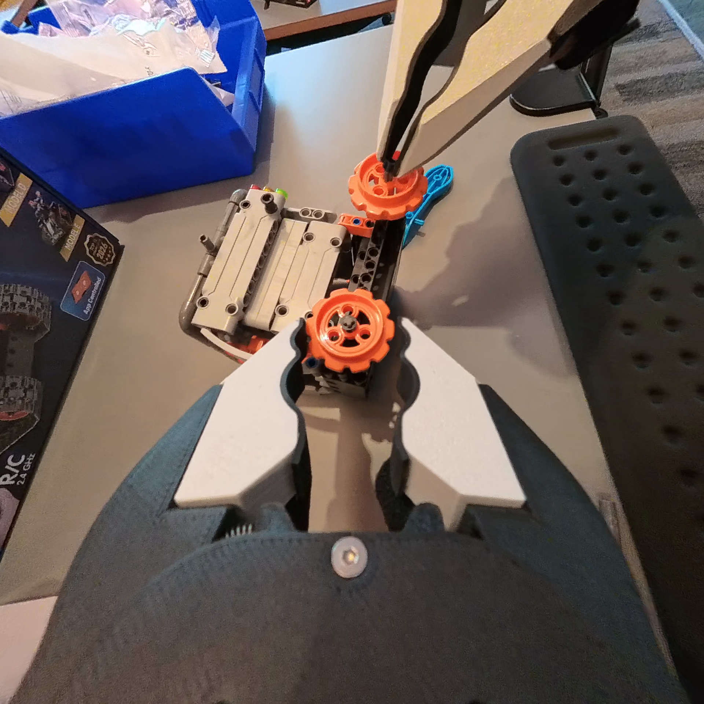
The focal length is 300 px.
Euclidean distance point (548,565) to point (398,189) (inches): 6
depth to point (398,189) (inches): 6
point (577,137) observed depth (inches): 10
